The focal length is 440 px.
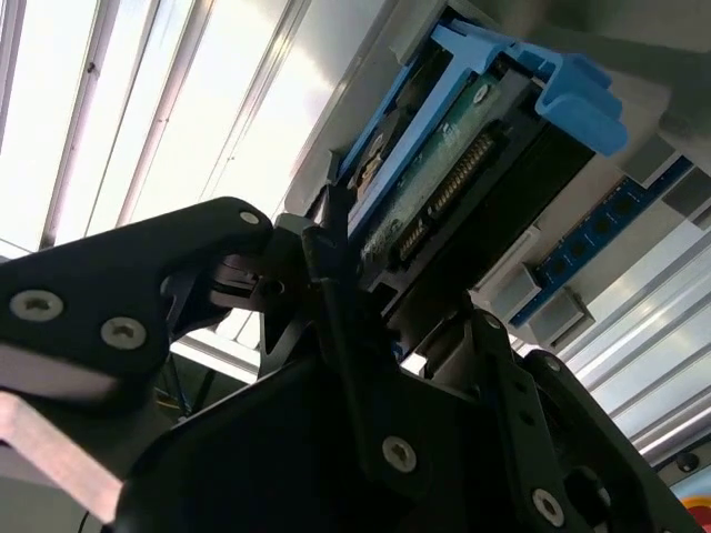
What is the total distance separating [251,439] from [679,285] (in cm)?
32.9

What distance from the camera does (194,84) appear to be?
9.21 inches

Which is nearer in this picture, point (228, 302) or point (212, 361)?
point (228, 302)

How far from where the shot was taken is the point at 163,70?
231 mm

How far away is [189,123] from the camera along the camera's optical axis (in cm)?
24.5

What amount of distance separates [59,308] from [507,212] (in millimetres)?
86

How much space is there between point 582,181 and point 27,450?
26.8 cm

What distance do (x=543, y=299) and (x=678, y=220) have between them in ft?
0.309

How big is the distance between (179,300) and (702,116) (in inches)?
4.80

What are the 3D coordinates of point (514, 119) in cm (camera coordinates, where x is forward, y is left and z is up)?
(8.9, -3.3, 3.0)

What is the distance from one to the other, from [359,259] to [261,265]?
0.028 m

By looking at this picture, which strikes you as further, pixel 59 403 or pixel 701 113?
pixel 701 113

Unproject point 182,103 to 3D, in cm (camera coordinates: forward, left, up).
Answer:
(24.0, 9.3, 8.8)

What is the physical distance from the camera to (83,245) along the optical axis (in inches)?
2.98

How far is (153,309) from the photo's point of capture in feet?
0.233

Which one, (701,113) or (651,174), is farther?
(651,174)

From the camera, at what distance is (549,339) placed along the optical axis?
28.2cm

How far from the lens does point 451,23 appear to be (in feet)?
0.546

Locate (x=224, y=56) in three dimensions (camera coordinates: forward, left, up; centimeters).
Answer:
(22.6, 6.6, 10.8)

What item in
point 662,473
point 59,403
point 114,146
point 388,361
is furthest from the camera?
point 662,473

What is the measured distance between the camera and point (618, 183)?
0.248 meters

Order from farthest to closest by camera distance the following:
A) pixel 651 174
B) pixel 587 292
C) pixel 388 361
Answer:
pixel 587 292, pixel 651 174, pixel 388 361

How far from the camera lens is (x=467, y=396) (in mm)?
93
